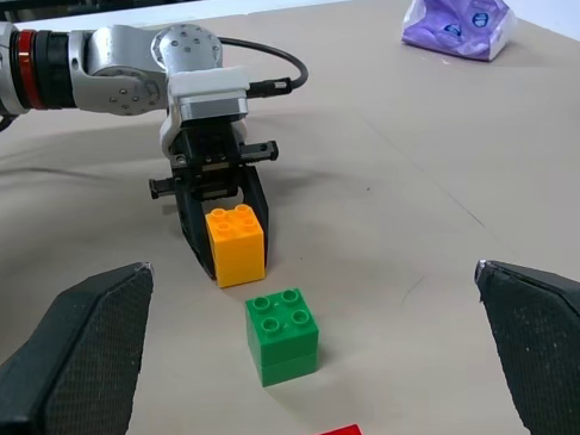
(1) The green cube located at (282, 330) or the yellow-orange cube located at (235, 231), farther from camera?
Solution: the yellow-orange cube
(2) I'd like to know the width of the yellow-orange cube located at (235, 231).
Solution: 1.2 inches
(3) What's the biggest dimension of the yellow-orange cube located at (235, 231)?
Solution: 1.9 inches
